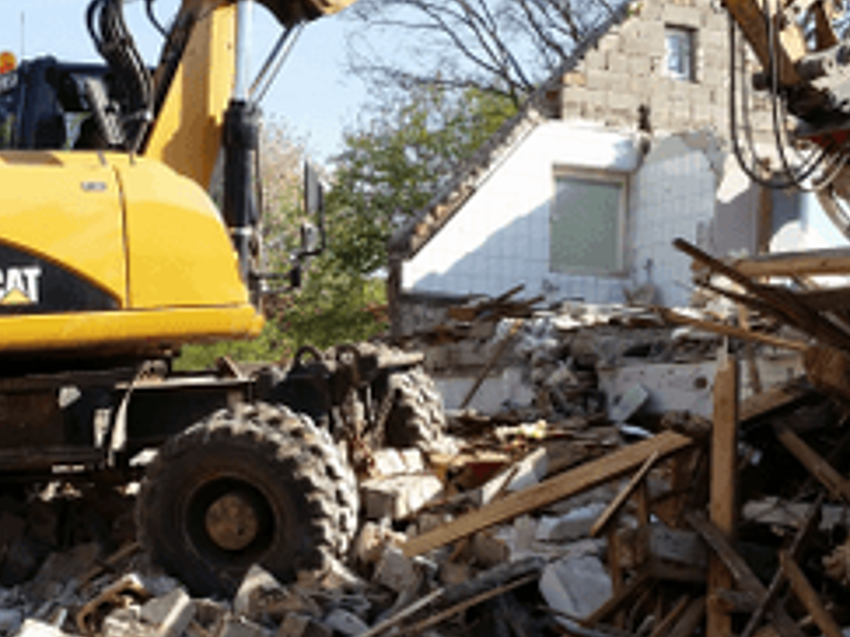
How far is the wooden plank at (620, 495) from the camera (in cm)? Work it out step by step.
Edge pixels: (653, 456), (591, 537)
True span ≈ 34.3 cm
Apparent span = √((653 − 591)² + (537 − 456)²) = 102 px
Focal length ≈ 1490 px
Depth = focal length × true span ÷ apparent span = 1490 × 34.3 ÷ 102 = 501.0 cm
